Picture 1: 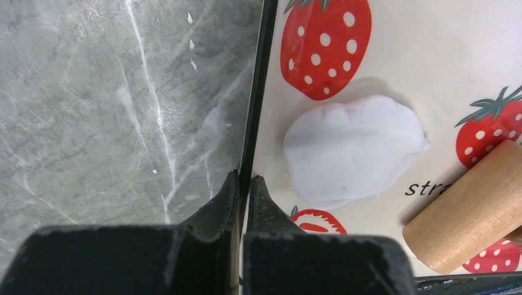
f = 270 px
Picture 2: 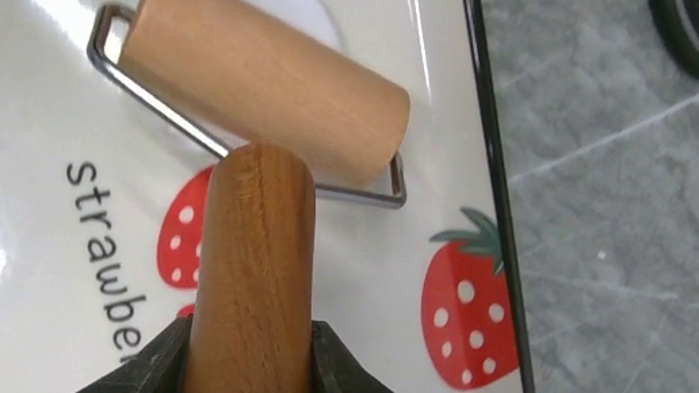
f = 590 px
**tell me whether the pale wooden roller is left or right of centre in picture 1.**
right

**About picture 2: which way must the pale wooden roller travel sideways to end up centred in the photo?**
right

